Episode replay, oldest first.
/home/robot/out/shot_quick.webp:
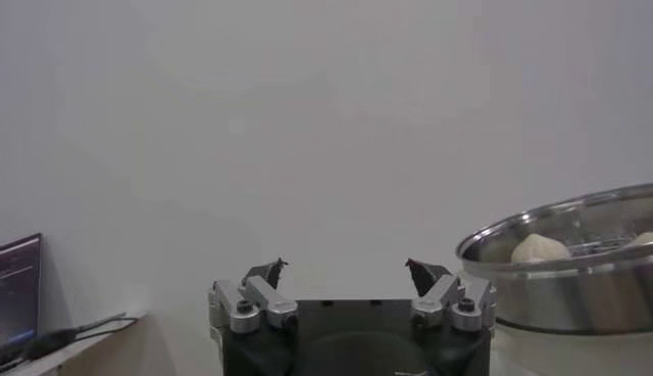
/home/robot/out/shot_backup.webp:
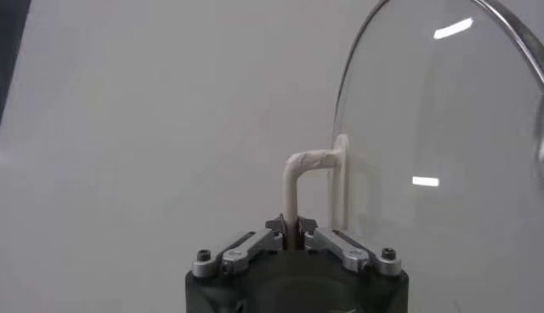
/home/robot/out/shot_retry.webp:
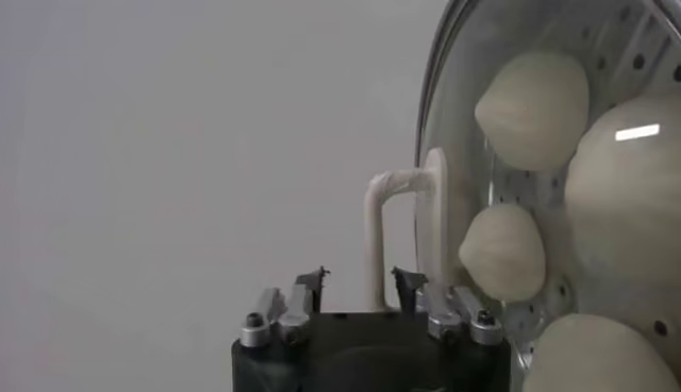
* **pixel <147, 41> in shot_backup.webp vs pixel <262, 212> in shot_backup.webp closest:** pixel <262, 212> in shot_backup.webp
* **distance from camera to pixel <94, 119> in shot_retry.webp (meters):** 0.492
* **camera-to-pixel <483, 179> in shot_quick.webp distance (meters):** 0.728
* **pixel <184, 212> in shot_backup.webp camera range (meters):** 0.575
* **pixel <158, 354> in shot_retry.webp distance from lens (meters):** 0.474
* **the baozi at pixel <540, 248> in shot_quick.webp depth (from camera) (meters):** 0.461
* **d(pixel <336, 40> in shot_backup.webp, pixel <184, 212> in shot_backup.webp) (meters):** 0.446
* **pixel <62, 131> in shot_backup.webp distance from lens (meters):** 0.703
